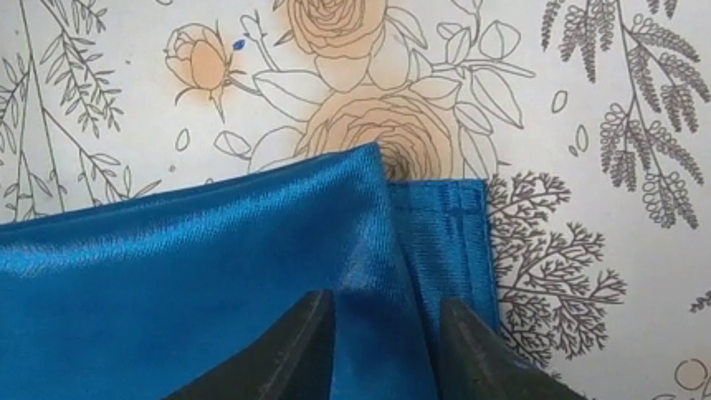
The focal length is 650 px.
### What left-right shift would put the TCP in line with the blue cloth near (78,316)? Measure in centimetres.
7.8 to the left

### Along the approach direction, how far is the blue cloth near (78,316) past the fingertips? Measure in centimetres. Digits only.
0.6

